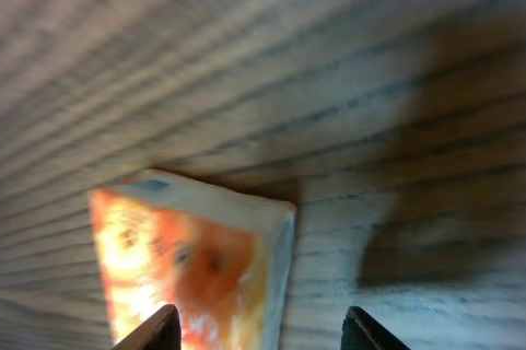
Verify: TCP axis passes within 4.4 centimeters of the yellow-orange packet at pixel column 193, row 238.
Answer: yes
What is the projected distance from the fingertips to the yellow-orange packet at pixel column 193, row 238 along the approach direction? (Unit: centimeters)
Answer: 0.7 centimeters
